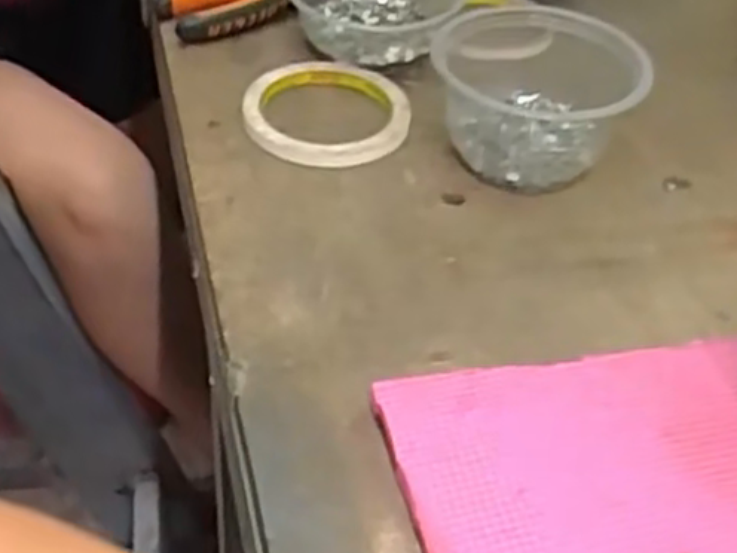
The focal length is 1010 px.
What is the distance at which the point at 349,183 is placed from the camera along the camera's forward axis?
563 mm

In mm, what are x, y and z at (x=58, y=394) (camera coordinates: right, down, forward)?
(-272, 104, 867)

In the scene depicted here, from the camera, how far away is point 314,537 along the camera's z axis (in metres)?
0.393

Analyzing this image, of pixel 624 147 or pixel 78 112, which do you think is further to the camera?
pixel 78 112

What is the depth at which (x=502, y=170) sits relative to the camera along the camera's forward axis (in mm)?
566

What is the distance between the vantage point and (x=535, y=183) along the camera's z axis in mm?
562

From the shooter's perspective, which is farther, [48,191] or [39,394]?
[39,394]

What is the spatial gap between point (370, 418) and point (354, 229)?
13.2 centimetres

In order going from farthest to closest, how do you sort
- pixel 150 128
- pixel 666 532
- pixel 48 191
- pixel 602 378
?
pixel 150 128 → pixel 48 191 → pixel 602 378 → pixel 666 532

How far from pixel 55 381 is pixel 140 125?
260 mm

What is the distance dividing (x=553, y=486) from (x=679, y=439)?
6.3 centimetres

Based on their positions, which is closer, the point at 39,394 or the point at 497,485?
the point at 497,485

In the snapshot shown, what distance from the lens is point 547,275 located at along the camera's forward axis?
0.516m

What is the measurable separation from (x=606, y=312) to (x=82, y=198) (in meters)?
0.444

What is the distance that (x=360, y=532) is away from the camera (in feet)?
1.301

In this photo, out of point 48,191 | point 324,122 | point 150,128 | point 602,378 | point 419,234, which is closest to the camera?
point 602,378

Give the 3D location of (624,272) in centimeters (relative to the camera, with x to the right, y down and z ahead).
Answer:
(12.9, -0.2, 51.8)

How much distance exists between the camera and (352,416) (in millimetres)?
441

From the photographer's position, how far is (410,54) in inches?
24.83

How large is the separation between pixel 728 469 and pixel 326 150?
0.273 m

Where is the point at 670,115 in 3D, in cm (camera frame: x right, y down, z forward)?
(18.7, -10.0, 64.5)

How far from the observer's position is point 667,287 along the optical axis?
0.513m

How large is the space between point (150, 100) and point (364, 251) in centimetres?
49.2
